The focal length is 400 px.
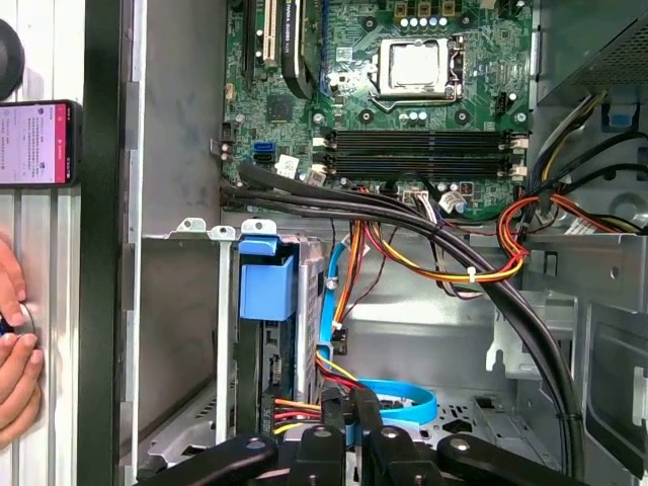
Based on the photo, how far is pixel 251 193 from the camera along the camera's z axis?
27.4 centimetres

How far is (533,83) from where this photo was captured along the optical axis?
0.314 meters

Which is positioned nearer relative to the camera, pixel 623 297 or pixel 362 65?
pixel 623 297

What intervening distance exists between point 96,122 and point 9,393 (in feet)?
1.061

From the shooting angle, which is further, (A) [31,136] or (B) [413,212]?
(A) [31,136]

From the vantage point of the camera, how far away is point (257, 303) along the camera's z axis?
0.192m

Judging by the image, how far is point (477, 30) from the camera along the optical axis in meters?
0.311

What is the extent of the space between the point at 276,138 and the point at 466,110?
0.153m

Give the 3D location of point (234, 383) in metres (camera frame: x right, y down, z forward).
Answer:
(-0.046, 0.069, 0.203)

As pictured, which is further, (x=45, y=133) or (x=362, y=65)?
(x=45, y=133)

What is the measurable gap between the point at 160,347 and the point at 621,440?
0.825 feet

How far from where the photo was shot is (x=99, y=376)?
0.610ft

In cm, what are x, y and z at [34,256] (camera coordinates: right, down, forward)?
(-28.3, 0.9, 38.6)

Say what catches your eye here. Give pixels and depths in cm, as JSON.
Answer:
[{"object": "disk", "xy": [270, 303], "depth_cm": 19.2}, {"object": "phone", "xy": [35, 141], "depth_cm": 36.9}]

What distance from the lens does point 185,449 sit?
211 millimetres

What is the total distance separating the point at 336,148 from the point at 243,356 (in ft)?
0.618

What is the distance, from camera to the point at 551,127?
1.031 feet

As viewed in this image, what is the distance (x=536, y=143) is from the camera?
315 mm
